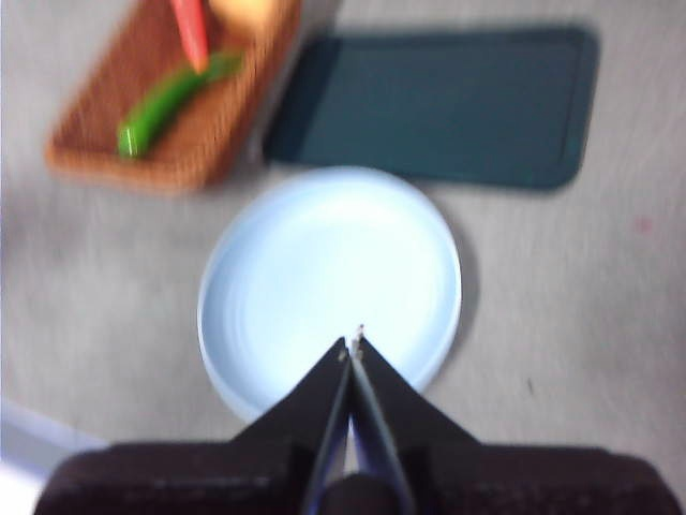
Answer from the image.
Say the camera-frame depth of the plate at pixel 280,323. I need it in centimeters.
Roughly 37.4 cm from the viewpoint.
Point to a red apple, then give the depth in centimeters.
No red apple in view, so I can't say.
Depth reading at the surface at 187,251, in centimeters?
I'd say 43.1 cm.
